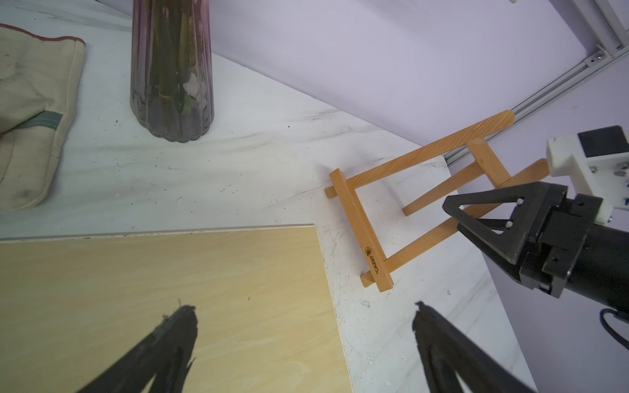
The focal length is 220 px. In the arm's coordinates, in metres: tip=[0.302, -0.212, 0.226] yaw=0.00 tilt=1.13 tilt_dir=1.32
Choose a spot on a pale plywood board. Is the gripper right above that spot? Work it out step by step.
Pale plywood board: at (88, 293)
Going straight down, the gripper lands at: (223, 341)
Offset right in the picture ≈ -0.134 m
Offset up in the picture ≈ 0.034 m
Picture right, in the arm's axes = (cos(yaw), sin(yaw)) = (cos(0.00), sin(0.00)) = (1.000, 0.000)
Picture up, in the arm's axes = (-sin(yaw), cos(yaw)) = (0.000, 1.000)
Move = offset right × picture right + offset up × picture up = -0.134 × (1.000, 0.000) + 0.034 × (0.000, 1.000) = (-0.134, 0.034) m
New position = tip + move = (0.302, -0.212) + (-0.134, 0.034) = (0.168, -0.178) m
Length of the move = √((-0.134)² + 0.034²) = 0.138 m
Lined up (within 0.02 m)? 0.138 ≥ 0.02, so no
